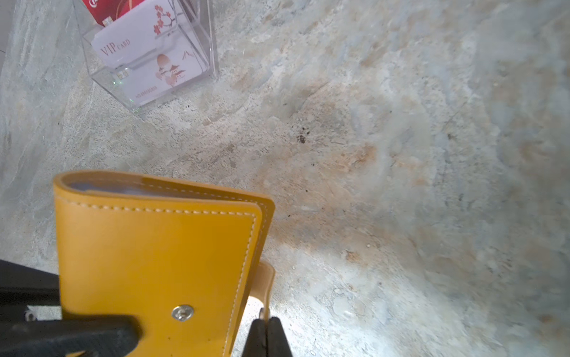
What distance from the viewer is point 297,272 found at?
170 millimetres

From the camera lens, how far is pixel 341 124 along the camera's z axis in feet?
0.572

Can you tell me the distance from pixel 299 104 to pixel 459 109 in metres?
0.097

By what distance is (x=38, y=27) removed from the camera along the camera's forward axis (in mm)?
327

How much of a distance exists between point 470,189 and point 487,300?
0.184 feet

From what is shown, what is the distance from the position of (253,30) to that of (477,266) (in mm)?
218

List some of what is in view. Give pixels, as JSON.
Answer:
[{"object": "acrylic box", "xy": [207, 28]}]

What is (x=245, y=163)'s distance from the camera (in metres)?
0.196

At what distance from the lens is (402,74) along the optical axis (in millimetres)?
166

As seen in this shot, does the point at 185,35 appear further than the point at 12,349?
Yes

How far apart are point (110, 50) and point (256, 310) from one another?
23.7 cm

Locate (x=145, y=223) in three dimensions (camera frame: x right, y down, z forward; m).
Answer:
(-0.048, 0.014, 0.078)

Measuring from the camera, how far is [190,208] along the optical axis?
0.080 metres

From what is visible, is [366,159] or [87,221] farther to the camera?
[366,159]

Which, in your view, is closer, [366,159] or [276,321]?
[276,321]

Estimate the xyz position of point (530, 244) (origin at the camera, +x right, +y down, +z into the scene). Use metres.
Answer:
(0.126, 0.032, 0.137)

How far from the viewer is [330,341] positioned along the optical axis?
158 mm

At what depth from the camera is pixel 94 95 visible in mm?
271
